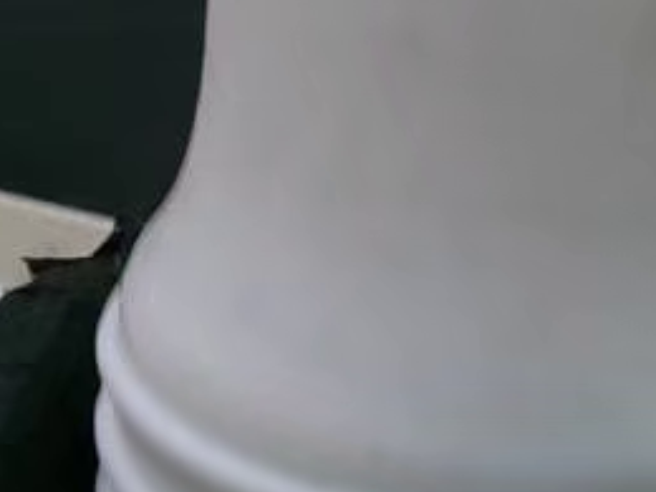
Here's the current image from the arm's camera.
Operator: closer to camera: point (13, 208) or point (551, 44)?
Robot: point (551, 44)
Operator: What depth does the camera see point (369, 39) at? Measure in inches.
Robot: 2.2
Operator: What's the z-distance of point (478, 473) from the camera? Measure in inches.
Robot: 2.2
Operator: Let me know whether point (21, 377) is farther from the camera than 3.7 in.
Robot: No
